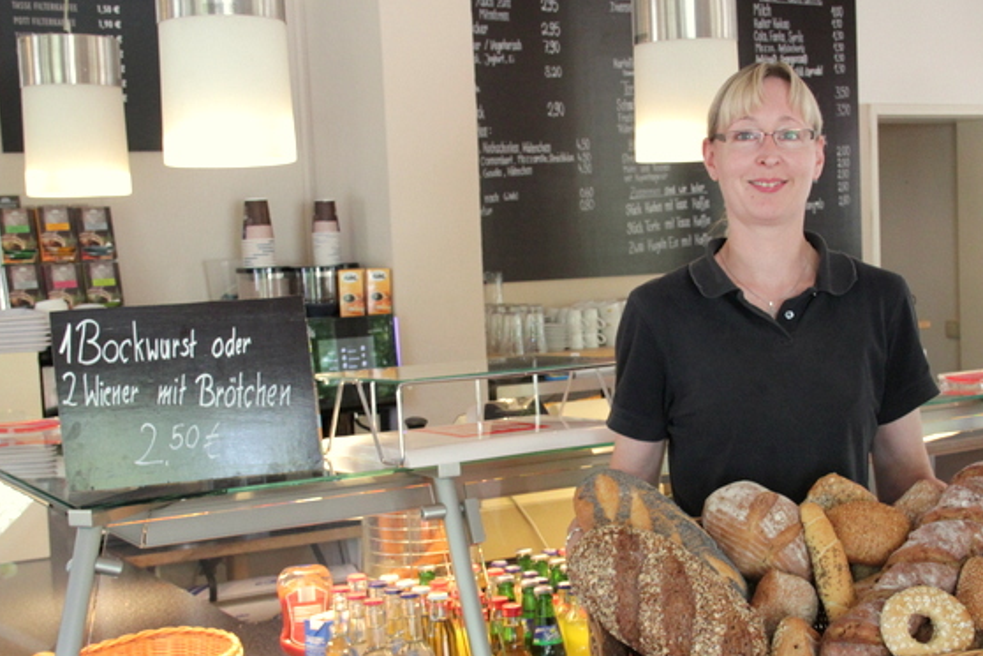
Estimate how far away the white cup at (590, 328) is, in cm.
484.8
